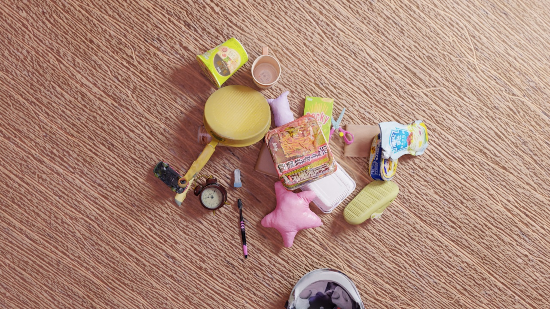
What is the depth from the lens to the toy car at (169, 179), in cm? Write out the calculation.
Edge pixels: (155, 165), (185, 189)
Actual span across the line of sight ≈ 11.4 cm
Span in pixels = √((185 - 155)² + (189 - 165)²) = 38 px
Focal length ≈ 390 px
Depth = focal length × actual span / span in pixels = 390 × 11.4 / 38 = 117.0 cm
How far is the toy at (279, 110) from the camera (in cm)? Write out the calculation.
Edge pixels: (278, 96), (286, 123)
Actual span across the line of sight ≈ 8.5 cm
Span in pixels = √((286 - 278)² + (123 - 96)²) = 28 px
Depth = focal length × actual span / span in pixels = 390 × 8.5 / 28 = 118.4 cm
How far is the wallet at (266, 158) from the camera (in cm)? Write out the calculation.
Edge pixels: (263, 142), (275, 177)
Actual span across the line of sight ≈ 11.4 cm
Span in pixels = √((275 - 263)² + (177 - 142)²) = 37 px
Depth = focal length × actual span / span in pixels = 390 × 11.4 / 37 = 120.2 cm
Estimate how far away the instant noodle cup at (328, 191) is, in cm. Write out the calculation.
Edge pixels: (313, 202), (345, 171)
Actual span across the line of sight ≈ 13.6 cm
Span in pixels = √((345 - 313)² + (202 - 171)²) = 45 px
Depth = focal length × actual span / span in pixels = 390 × 13.6 / 45 = 117.9 cm
